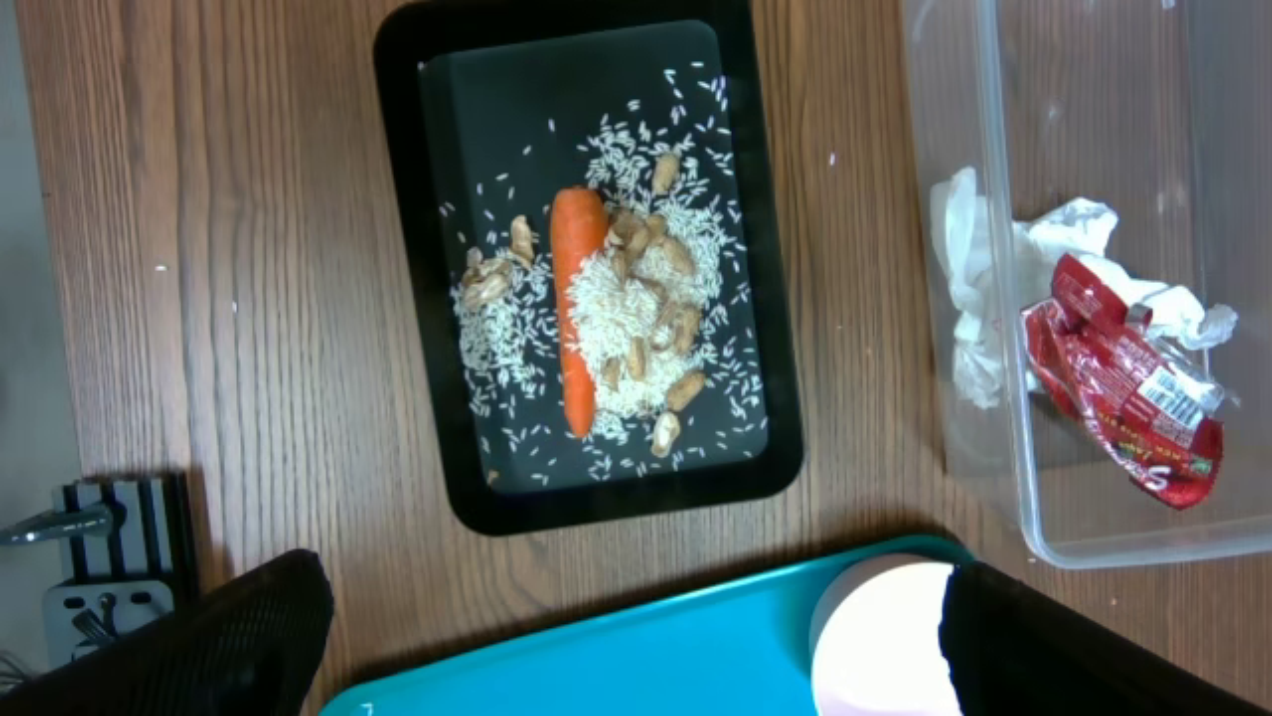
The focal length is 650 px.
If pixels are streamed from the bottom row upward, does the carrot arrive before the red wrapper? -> no
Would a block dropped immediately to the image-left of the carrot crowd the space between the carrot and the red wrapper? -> no
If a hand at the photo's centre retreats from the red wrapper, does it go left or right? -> left
